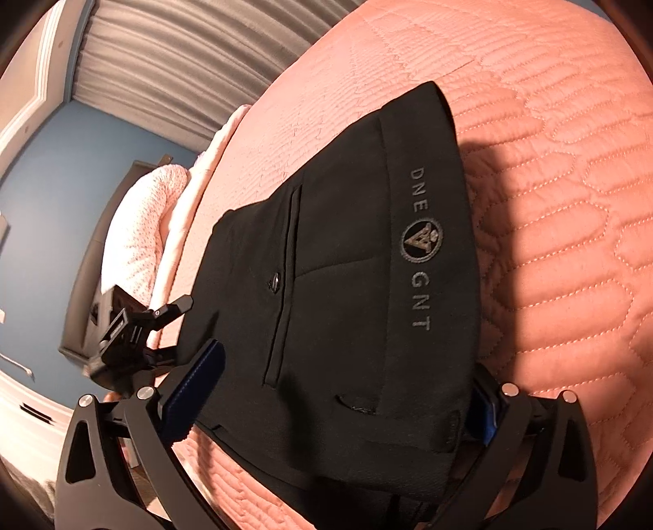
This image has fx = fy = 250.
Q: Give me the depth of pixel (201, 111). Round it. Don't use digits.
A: One hundred fifty-seven centimetres.
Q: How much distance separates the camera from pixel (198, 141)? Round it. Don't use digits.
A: One hundred eighty-eight centimetres.
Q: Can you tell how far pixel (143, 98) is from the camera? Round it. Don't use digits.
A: One hundred twenty-eight centimetres.
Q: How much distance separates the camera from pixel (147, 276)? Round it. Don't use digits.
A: Eighty-nine centimetres.
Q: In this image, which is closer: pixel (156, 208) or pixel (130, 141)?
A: Pixel (156, 208).
